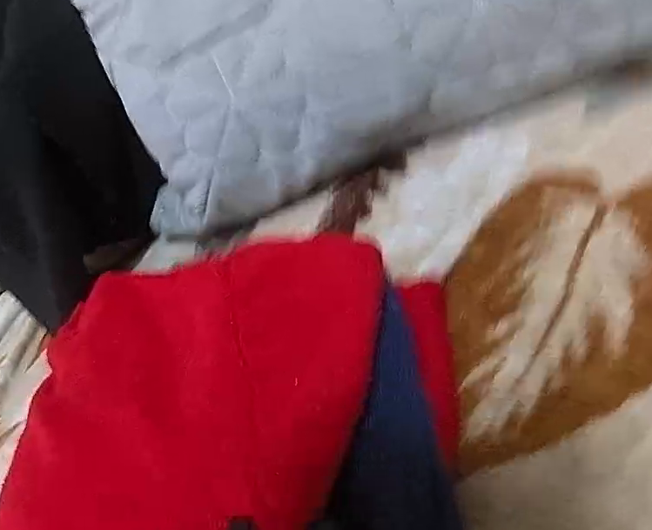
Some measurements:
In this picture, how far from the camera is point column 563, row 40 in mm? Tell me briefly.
About 237 mm from the camera.
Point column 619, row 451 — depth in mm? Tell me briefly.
139 mm, roughly.
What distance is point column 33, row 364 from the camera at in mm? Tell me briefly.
Roughly 412 mm from the viewpoint.
